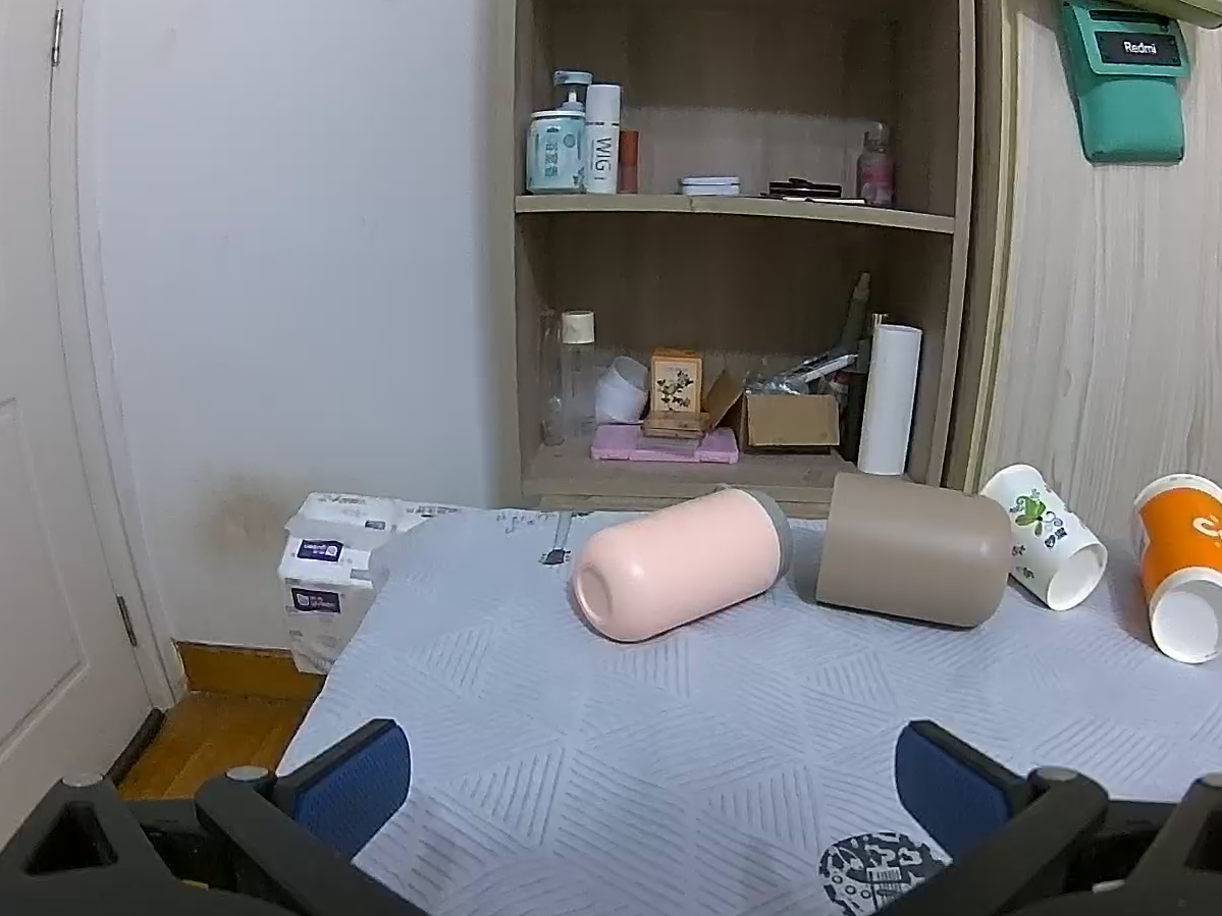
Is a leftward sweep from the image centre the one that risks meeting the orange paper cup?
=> no
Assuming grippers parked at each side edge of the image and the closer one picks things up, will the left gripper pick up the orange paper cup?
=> no
